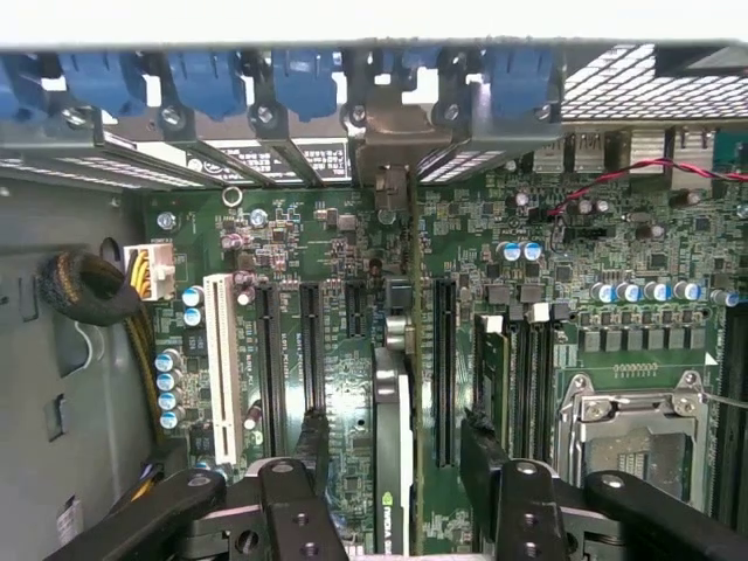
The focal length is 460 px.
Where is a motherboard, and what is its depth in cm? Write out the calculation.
Location: (577, 320)
Edge pixels: (165, 381), (723, 344)
Apparent size = √((723 - 165)² + (381 - 344)²) = 559 px
True size ≈ 26.7 cm
Depth = focal length × true size / apparent size = 460 × 26.7 / 559 = 22.0 cm
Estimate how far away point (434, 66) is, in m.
0.096
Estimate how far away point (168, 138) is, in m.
0.101
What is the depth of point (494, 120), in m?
0.101
